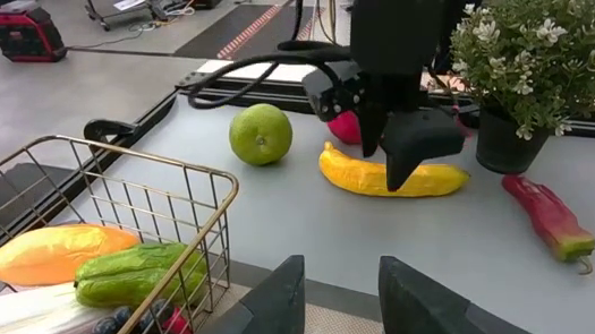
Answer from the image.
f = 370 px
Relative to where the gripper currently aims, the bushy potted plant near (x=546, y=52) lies 21 cm to the right and 8 cm up.
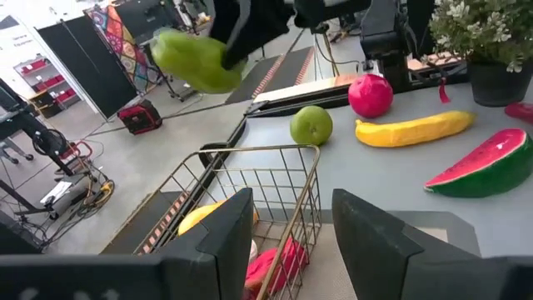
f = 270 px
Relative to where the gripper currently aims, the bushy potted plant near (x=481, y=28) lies 26 cm to the right and 9 cm up.
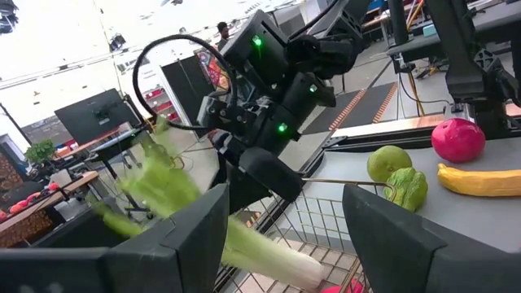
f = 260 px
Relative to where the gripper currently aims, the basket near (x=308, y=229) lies 8 cm to the right and 26 cm down.
